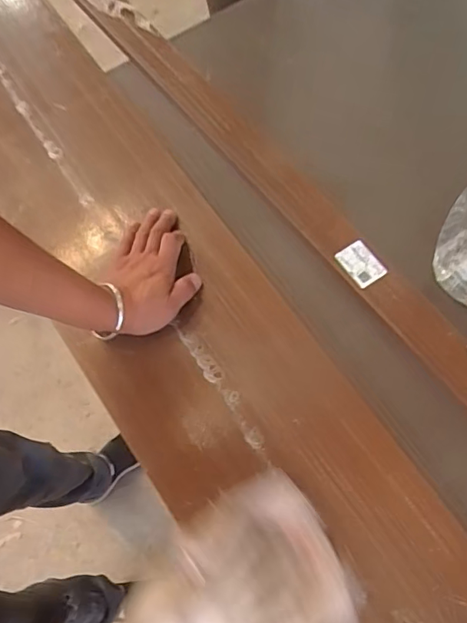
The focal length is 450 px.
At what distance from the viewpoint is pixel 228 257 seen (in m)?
0.64

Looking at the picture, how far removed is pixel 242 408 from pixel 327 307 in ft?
0.54

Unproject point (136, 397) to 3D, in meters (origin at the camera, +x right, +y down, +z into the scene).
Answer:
(-0.107, 0.108, 0.555)

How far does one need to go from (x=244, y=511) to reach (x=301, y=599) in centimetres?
10.5

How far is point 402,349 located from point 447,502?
0.612 ft

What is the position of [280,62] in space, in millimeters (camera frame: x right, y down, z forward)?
(104, -414, 965)

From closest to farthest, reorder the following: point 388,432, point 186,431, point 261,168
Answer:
point 388,432 < point 186,431 < point 261,168

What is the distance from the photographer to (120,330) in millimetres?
575

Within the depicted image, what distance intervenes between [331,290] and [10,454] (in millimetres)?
593

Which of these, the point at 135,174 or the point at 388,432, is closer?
the point at 388,432

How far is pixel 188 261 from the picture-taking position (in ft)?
2.06

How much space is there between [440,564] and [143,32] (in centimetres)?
83.5

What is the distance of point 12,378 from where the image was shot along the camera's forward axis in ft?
4.50

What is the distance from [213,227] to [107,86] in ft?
0.88

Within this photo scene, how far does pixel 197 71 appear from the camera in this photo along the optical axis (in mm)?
788

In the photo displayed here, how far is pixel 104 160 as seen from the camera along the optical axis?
733mm

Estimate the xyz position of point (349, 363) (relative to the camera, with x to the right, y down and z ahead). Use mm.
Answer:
(139, 63, 525)

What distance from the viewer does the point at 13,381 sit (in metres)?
1.36

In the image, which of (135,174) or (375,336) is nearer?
(375,336)

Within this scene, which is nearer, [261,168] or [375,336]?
[375,336]

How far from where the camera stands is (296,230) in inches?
24.95

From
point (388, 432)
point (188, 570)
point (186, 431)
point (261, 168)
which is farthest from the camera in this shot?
point (261, 168)

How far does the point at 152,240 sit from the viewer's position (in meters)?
0.62
